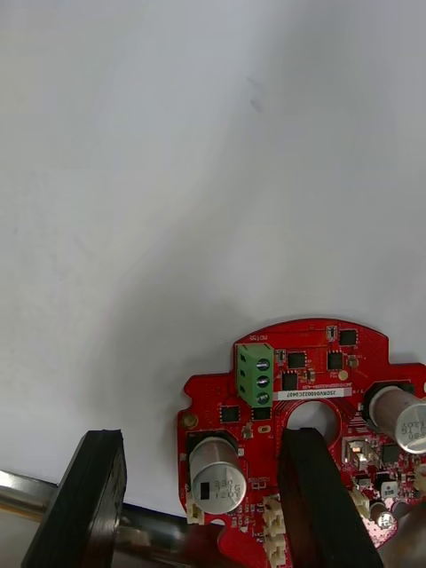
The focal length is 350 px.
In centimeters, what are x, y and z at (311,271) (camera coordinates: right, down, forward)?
(3.5, -0.1, 11.3)

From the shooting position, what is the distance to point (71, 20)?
93mm

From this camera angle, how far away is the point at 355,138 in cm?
10.6

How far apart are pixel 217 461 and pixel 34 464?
0.07 meters

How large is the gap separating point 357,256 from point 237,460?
0.245 feet

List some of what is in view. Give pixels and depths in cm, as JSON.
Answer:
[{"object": "board", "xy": [302, 390], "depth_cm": 11.6}]

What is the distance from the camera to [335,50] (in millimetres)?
100

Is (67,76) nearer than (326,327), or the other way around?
(67,76)

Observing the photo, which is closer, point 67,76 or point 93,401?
point 67,76

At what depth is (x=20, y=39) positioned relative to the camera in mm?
92

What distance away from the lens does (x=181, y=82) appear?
0.10 meters

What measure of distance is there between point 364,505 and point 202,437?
2.31 inches

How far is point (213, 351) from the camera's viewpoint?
116mm

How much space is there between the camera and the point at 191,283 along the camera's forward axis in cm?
11.1

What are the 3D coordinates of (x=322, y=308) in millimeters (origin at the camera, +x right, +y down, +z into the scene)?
(39, 11, 116)

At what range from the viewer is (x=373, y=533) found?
0.12 m

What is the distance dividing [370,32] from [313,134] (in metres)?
0.03
